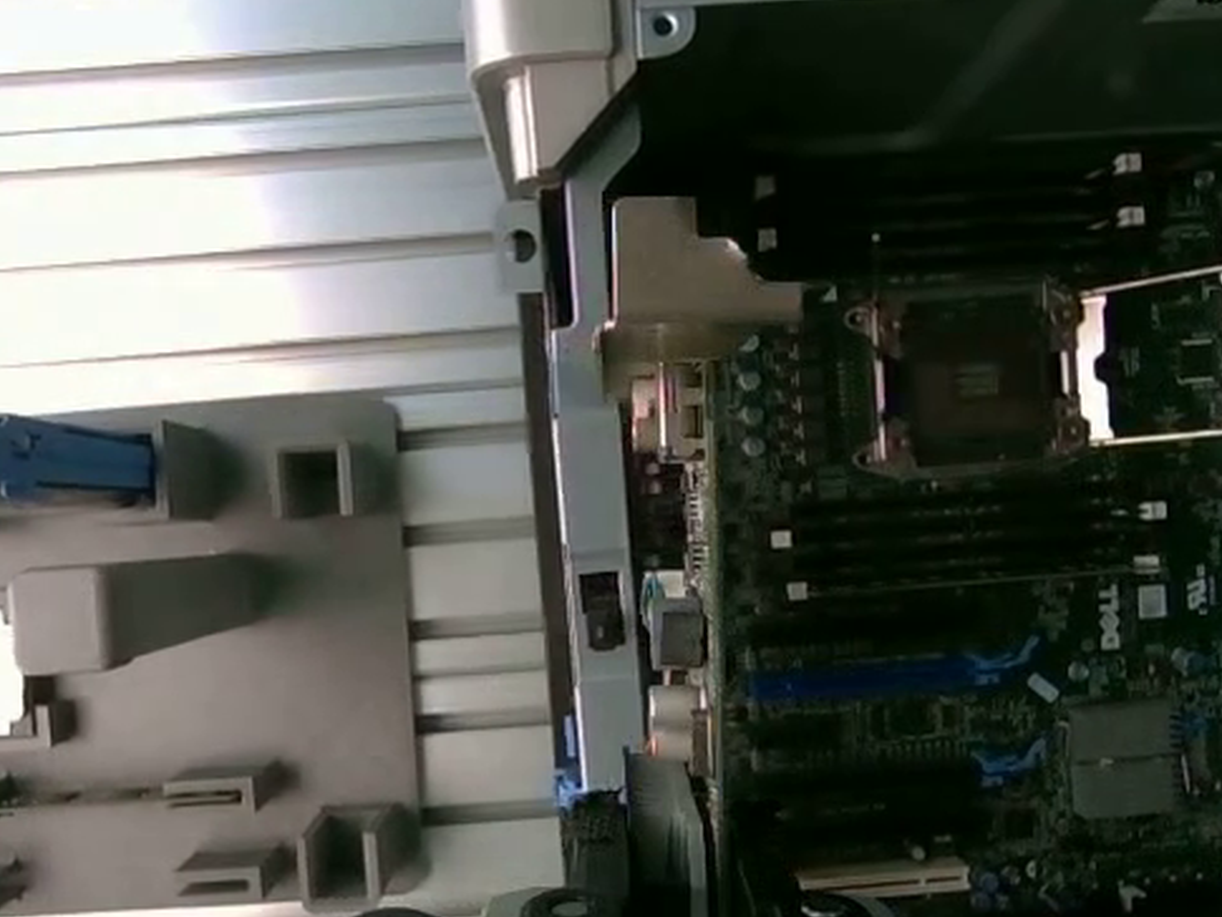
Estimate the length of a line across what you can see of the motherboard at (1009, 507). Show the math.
True size ~ 25.7 cm
Edge pixels: (989, 277), (1046, 907)
Size in pixels = sqrt((1046 - 989)**2 + (907 - 277)**2) = 633 px
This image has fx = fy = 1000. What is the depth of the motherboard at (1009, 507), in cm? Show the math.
Depth = focal length * true size / size in pixels = 1000 * 25.7 / 633 = 40.6 cm
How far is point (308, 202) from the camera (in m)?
0.409
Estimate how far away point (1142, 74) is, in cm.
33.5
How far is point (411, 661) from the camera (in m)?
0.413
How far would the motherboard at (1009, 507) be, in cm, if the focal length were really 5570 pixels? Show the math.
Depth = focal length * true size / size in pixels = 5570 * 25.7 / 633 = 226.1 cm
